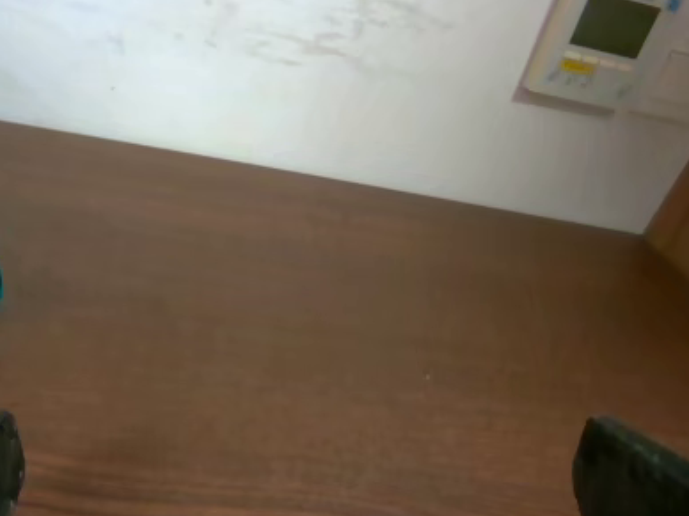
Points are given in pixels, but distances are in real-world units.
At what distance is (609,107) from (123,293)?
0.567 metres

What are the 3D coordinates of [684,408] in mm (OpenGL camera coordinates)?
(254, -113, -457)

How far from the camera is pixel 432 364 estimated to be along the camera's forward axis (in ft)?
1.351

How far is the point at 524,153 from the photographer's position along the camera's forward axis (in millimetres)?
680

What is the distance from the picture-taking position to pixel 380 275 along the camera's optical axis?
496 millimetres

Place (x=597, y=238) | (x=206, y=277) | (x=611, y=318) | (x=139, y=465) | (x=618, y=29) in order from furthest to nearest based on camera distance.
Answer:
(x=597, y=238), (x=618, y=29), (x=611, y=318), (x=206, y=277), (x=139, y=465)

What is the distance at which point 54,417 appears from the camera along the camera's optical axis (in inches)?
11.18

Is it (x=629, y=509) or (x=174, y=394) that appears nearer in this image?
(x=629, y=509)

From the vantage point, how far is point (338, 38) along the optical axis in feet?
1.878

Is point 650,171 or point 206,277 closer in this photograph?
point 206,277

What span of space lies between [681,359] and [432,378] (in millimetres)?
260

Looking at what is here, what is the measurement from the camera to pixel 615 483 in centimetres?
8.9

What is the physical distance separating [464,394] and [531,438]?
4.8cm

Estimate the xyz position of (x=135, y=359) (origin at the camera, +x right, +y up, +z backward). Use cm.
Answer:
(-12.4, -6.0, -33.4)

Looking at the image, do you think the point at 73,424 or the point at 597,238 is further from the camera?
the point at 597,238

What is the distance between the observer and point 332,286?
461mm

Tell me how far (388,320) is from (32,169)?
0.336 meters

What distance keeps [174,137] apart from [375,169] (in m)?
0.226

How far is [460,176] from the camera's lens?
0.683 m

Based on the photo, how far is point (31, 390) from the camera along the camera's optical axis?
0.293 meters

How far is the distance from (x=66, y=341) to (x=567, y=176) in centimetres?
59.1

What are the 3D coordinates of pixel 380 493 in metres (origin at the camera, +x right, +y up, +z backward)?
(0.018, -0.122, -0.306)

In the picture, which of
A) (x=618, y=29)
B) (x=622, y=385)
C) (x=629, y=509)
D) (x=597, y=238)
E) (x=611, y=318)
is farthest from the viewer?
(x=597, y=238)
